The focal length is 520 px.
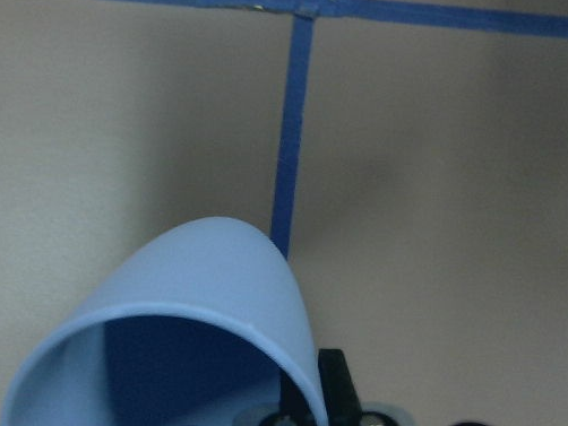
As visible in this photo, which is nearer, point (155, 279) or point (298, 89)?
point (155, 279)

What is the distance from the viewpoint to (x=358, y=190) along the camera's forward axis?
25.4 centimetres

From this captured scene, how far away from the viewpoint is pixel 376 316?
26.5 cm

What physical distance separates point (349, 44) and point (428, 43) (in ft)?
0.121

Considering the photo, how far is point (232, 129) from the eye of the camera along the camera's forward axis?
24.7 centimetres

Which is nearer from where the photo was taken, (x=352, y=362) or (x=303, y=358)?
(x=303, y=358)

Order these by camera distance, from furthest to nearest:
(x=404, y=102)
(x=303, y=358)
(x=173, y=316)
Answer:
(x=404, y=102) > (x=173, y=316) > (x=303, y=358)

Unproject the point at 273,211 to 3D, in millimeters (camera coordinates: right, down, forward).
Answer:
(-5, -1, 254)

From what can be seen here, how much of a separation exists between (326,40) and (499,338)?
0.171m

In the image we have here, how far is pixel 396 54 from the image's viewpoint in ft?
0.800

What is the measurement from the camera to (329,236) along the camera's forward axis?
25.7 centimetres

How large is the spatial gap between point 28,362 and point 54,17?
0.552 ft

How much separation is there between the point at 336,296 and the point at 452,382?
0.246ft

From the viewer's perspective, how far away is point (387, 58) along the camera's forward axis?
244mm

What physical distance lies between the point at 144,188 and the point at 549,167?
0.641 feet

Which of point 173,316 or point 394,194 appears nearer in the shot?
point 173,316

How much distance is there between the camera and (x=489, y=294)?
26.5 cm

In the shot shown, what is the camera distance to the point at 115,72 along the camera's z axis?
24.0 centimetres

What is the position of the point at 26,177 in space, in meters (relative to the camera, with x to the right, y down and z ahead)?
(-0.123, -0.017, 0.247)

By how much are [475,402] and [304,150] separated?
15.7 centimetres

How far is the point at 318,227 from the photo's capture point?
256 millimetres

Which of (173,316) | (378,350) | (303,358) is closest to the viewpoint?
(303,358)

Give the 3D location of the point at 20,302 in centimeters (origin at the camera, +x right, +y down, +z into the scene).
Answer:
(-12.9, 4.4, 25.7)
